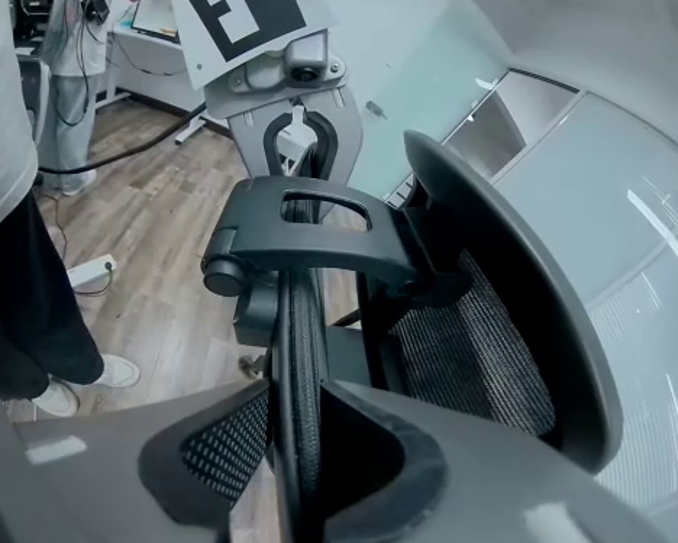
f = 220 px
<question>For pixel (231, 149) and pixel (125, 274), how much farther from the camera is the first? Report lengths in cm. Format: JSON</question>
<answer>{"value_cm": 120.3}</answer>
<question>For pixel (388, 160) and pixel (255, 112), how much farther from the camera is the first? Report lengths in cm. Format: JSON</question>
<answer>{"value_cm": 243.0}</answer>
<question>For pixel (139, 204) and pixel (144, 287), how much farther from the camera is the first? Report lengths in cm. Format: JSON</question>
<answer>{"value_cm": 18.7}</answer>
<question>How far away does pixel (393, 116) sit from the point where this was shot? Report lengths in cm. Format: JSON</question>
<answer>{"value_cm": 216.4}</answer>
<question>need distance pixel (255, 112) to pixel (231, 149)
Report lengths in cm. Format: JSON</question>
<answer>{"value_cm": 249.1}</answer>
